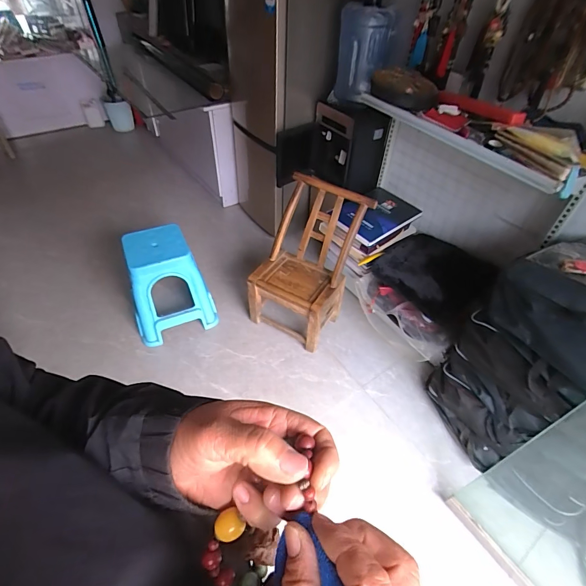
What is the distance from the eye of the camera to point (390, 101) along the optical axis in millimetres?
1420

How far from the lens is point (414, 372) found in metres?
1.692

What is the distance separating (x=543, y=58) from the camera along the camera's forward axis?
42.37 inches

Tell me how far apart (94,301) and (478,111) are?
215.3cm

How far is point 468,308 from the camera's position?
4.911 ft

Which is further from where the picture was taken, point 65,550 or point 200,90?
point 200,90

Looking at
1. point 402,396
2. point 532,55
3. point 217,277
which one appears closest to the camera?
point 532,55

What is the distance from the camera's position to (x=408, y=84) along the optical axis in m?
1.328

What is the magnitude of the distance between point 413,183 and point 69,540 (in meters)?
1.962

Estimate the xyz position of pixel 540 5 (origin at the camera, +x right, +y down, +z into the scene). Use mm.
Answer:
(714, -828, 1011)

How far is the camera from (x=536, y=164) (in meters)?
1.081

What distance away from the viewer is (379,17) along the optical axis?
1352mm

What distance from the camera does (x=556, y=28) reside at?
100.6cm

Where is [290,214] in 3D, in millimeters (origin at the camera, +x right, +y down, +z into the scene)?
(-12, -385, 1716)

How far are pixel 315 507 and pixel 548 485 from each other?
145.8 centimetres

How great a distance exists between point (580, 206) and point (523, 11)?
658 mm

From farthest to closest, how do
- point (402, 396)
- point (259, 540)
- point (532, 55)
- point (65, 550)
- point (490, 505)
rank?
1. point (402, 396)
2. point (490, 505)
3. point (532, 55)
4. point (259, 540)
5. point (65, 550)

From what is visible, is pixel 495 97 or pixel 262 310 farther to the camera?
pixel 262 310

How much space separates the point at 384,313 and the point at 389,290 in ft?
0.410

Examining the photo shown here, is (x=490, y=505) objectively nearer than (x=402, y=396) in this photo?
Yes

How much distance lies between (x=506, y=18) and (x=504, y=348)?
1077mm

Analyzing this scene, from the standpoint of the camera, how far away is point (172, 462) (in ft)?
0.764

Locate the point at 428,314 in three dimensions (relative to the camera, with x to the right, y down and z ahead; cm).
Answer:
(61.3, 9.8, 158.6)
